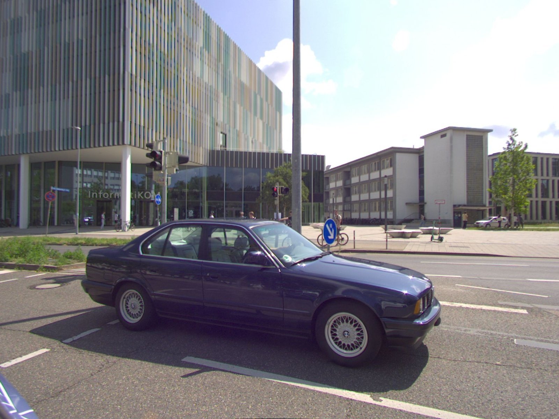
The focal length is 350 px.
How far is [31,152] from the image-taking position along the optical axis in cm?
3695

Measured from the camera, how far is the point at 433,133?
48724 millimetres

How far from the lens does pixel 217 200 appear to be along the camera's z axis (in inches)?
1848

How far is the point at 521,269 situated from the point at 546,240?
1372 centimetres

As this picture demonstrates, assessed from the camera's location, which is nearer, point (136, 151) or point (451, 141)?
point (136, 151)

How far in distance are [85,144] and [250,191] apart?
20.7m

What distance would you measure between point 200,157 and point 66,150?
1491 centimetres

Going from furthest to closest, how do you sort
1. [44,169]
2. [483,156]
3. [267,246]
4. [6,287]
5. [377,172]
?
1. [377,172]
2. [483,156]
3. [44,169]
4. [6,287]
5. [267,246]

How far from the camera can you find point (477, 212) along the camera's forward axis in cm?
4838

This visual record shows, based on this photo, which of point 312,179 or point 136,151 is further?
point 312,179

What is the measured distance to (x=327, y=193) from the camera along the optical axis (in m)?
79.4

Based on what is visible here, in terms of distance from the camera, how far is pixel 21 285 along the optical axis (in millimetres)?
7429

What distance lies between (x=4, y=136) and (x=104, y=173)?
10741mm

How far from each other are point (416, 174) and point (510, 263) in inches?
1696

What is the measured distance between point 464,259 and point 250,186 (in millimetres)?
36483

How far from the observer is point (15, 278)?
839 cm

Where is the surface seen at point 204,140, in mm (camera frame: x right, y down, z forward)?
(-9917, -8831, 45994)

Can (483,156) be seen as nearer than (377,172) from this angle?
Yes

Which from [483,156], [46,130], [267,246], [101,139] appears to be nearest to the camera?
[267,246]

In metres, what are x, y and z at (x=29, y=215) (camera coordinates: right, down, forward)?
(-31.66, 0.77, 43.64)

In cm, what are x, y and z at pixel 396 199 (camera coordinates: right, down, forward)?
(1724, -145, 5177)

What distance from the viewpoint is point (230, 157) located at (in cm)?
4740

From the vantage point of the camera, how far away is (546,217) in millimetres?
63880
